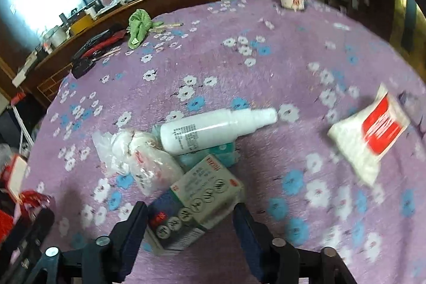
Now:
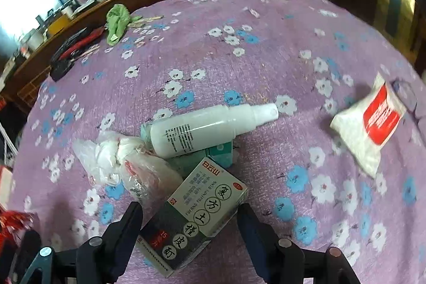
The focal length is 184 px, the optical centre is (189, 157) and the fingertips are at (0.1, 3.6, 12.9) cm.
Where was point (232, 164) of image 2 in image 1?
[233, 164]
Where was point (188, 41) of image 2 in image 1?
[204, 49]
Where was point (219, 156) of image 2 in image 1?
[221, 155]
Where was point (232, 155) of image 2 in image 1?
[233, 155]
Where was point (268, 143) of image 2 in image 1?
[268, 147]
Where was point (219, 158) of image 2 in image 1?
[222, 157]
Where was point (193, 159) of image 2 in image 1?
[198, 157]
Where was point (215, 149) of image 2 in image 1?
[218, 148]
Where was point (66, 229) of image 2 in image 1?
[75, 214]
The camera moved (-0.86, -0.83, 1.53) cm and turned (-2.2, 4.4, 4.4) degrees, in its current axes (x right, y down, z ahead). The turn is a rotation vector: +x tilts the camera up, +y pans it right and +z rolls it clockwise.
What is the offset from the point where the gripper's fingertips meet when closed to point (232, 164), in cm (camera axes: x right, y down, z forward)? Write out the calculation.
In image 1: (233, 164)
Lens distortion: small
Without the rotation = (233, 164) rotated by (2.2, -4.4, -4.4) degrees = (218, 154)
Shift in x = 218 - 232 = -14 px
Pixels from centre = 218 - 189 = 29 px
Depth = (focal length × move right - pixels from centre × move ahead) / shift = (184 × (-0.86) - 29 × 1.53) / (-14) = (-158.24 - 44.37) / (-14) = -202.61 / (-14) = 14.5 cm
Right of the camera = (x - centre x) × depth / focal length = (232 - 189) × 14.5 / 184 = 3.4 cm
Down from the camera = (y - centre y) × depth / focal length = (164 - 157) × 14.5 / 184 = 0.6 cm
From the fingertips = (right, down, depth) - fingertips = (3.4, 0.6, 14.5) - (0.1, 3.6, 12.9) = (3.3, -3.0, 1.6) cm
Would the fingertips close on that exact spot? no
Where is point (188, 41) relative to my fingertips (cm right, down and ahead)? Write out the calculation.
In image 1: (204, 49)
Lens distortion: too large to triangulate
Depth by eye ≈ 25.7 cm
Right of the camera ≈ -0.3 cm
Down from the camera ≈ -19.1 cm
From the fingertips = (right, down, depth) - fingertips = (-0.3, -19.1, 25.7) - (0.1, 3.6, 12.9) = (-0.4, -22.7, 12.8) cm
Would the fingertips close on that exact spot? no
